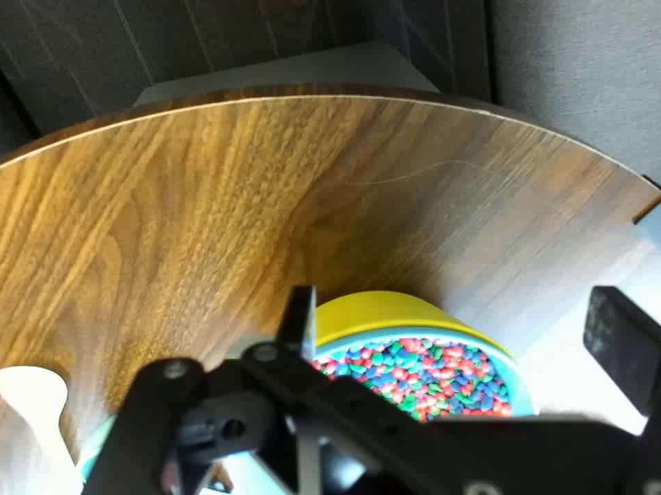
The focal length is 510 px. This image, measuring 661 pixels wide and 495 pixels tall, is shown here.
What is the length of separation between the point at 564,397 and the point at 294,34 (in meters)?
0.762

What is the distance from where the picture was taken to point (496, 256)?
1.014ft

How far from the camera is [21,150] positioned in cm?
25.1

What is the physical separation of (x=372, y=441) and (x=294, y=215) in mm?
206

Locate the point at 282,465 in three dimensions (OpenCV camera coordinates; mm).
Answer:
(-10, 47, 110)

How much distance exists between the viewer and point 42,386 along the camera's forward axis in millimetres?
315

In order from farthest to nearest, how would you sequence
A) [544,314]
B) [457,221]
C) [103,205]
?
[544,314]
[457,221]
[103,205]

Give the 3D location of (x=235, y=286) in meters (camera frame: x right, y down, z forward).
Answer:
(-0.056, 0.023, 0.301)

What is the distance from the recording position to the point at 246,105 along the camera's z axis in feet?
0.796

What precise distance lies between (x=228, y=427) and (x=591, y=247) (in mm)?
277

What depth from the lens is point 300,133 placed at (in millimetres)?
253

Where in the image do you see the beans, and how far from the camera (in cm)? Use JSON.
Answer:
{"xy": [426, 372], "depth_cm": 29.8}

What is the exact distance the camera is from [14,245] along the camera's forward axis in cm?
27.1

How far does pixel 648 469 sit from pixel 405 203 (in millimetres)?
219

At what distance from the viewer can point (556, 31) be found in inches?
25.69

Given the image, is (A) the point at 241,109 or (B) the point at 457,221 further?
(B) the point at 457,221

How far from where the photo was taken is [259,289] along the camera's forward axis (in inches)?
11.96

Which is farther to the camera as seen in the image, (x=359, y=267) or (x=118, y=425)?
(x=359, y=267)
